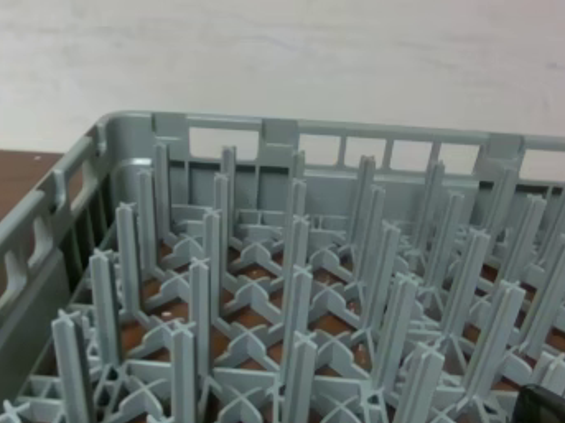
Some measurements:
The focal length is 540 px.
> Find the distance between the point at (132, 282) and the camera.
13.6 inches.
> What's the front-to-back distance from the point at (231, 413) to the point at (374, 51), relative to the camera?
11.2 inches.
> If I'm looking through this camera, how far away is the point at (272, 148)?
17.7 inches.
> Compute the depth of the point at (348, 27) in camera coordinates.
21.8 inches.
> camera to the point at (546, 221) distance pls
17.7 inches.
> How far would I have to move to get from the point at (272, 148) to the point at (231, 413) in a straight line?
9.2 inches.
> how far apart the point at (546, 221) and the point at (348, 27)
10.4 inches.
